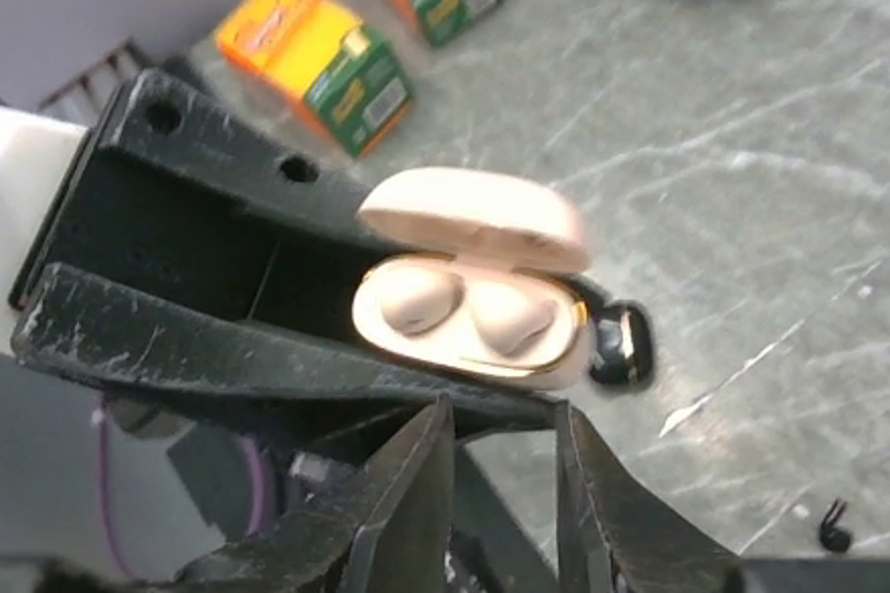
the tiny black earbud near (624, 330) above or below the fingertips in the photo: above
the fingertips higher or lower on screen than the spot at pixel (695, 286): lower
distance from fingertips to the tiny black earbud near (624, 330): 14 in
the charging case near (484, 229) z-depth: 7 in
